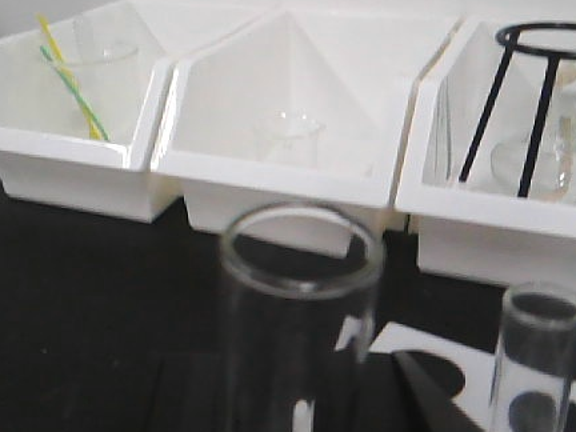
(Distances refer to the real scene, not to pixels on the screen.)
I'm wondering how far the spot at pixel (8,288) is from the spot at pixel (363,211). Answer: It comes to 0.218 m.
I want to know how far the spot at pixel (363,211) is from the camera. Answer: The camera is 0.393 m from the spot at pixel (363,211).
What distance separates the spot at pixel (200,372) from the camera? Answer: I'd estimate 0.099 m.
Depth reading at the spot at pixel (7,18)? Answer: The camera is 0.693 m from the spot at pixel (7,18).
What's the distance from my viewpoint to the spot at pixel (239,80)? Answer: Its depth is about 0.495 m.
If you stretched a string from the spot at pixel (7,18) straight to the spot at pixel (306,70), how long would it be? Answer: Looks like 0.336 m.
From the camera's viewpoint, is the spot at pixel (306,70) closer in than the spot at pixel (8,288)? (Y/N) Answer: N
